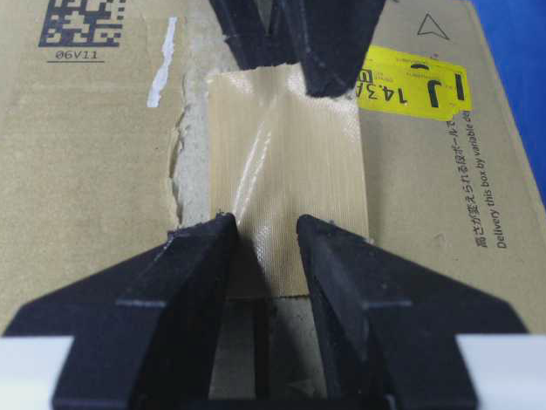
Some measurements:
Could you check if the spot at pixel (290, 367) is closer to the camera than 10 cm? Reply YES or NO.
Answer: NO
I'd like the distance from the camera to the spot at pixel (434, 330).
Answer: 8.8 cm
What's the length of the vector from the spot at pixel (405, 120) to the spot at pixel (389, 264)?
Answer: 10.3 cm
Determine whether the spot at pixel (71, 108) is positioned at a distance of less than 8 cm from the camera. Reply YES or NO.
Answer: NO
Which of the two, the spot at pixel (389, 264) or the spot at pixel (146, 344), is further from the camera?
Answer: The spot at pixel (389, 264)
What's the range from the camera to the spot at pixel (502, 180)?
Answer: 20.0 cm
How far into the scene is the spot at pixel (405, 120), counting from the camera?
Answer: 20.8 cm
